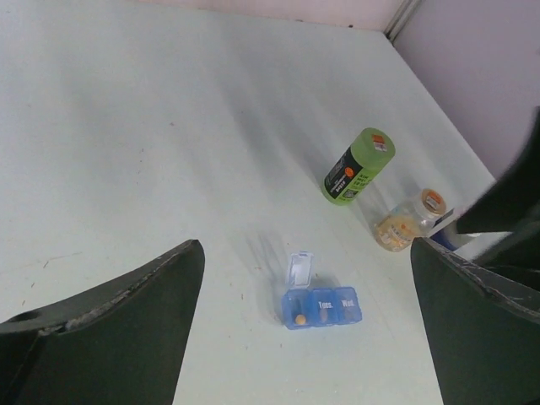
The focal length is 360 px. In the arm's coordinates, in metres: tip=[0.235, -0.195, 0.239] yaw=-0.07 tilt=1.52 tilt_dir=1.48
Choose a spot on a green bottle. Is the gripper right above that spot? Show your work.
Green bottle: pixel (369, 153)
Where the gripper would land: (198, 369)
Gap right in the image ~ 0.137 m
Gap up in the image ~ 0.226 m
Image right, in the arm's axes = (cos(yaw), sin(yaw)) = (cos(-0.07), sin(-0.07)) = (0.998, -0.070)
Image up, in the arm's axes = (-sin(yaw), cos(yaw)) = (0.070, 0.998)
Move = gap right * image right + gap up * image up = 0.137 * (0.998, -0.070) + 0.226 * (0.070, 0.998) = (0.153, 0.216) m
Target = tip + move = (0.235, -0.195) + (0.153, 0.216) = (0.388, 0.021) m
Length of the move = sqrt(0.153**2 + 0.216**2) = 0.265 m
Lined up (within 0.02 m)? 0.265 >= 0.02, so no
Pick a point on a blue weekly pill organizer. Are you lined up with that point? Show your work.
Blue weekly pill organizer: pixel (321, 307)
Where the gripper would land: (198, 369)
Gap right in the image ~ 0.111 m
Gap up in the image ~ 0.066 m
Image right, in the arm's axes = (cos(yaw), sin(yaw)) = (cos(-0.07), sin(-0.07)) = (0.998, -0.070)
Image up, in the arm's axes = (-sin(yaw), cos(yaw)) = (0.070, 0.998)
Move = gap right * image right + gap up * image up = 0.111 * (0.998, -0.070) + 0.066 * (0.070, 0.998) = (0.115, 0.058) m
Target = tip + move = (0.235, -0.195) + (0.115, 0.058) = (0.350, -0.137) m
Length of the move = sqrt(0.115**2 + 0.058**2) = 0.129 m
Lined up (within 0.02 m)? 0.129 >= 0.02, so no
